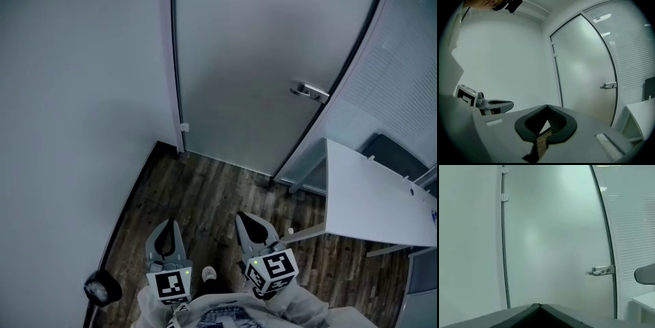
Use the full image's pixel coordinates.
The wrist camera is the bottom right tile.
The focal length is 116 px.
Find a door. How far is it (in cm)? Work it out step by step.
Pixel: (551, 231)
Endpoints: (502, 230), (606, 226)
Apparent span = sqrt((606 - 502)**2 + (230 - 226)**2) = 104 px
Physical span ~ 86.1 cm
Depth = focal length * physical span / apparent span = 116 * 86.1 / 104 = 96.0 cm
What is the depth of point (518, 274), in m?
0.901
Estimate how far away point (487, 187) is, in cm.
100.8
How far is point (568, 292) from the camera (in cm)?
82.7
